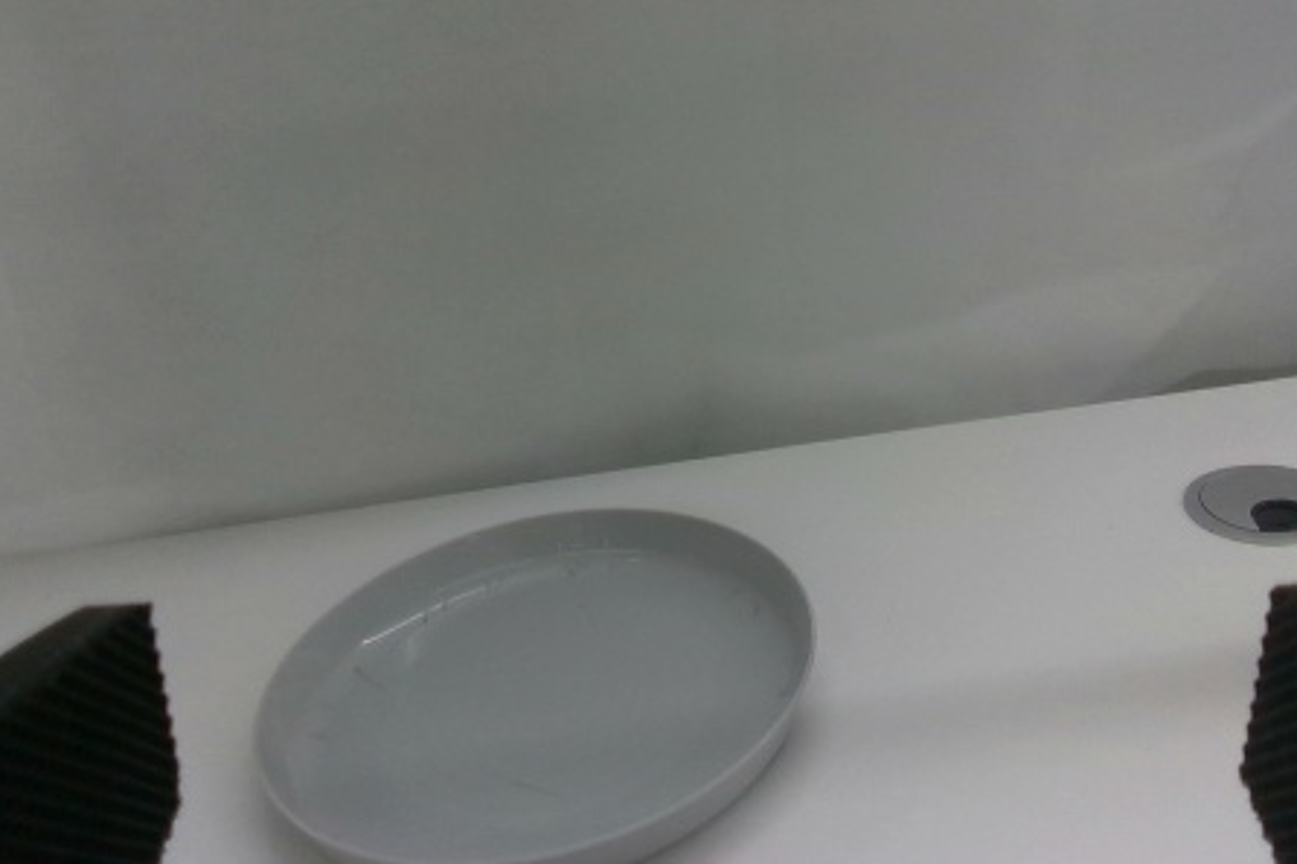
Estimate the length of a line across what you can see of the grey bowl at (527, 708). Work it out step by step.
Actual size ≈ 18.1 cm
Edges: (268, 688), (801, 688)
Size in pixels = 801 - 268 = 533 px
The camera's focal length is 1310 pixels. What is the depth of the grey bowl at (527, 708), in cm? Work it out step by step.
Distance = focal length · actual size / size in pixels = 1310 · 18.1 / 533 = 44.5 cm
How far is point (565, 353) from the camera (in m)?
0.603
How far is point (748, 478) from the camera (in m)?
0.591
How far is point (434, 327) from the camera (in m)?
0.591
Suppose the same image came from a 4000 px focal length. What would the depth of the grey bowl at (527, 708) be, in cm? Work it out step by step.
Distance = focal length · actual size / size in pixels = 4000 · 18.1 / 533 = 135.8 cm
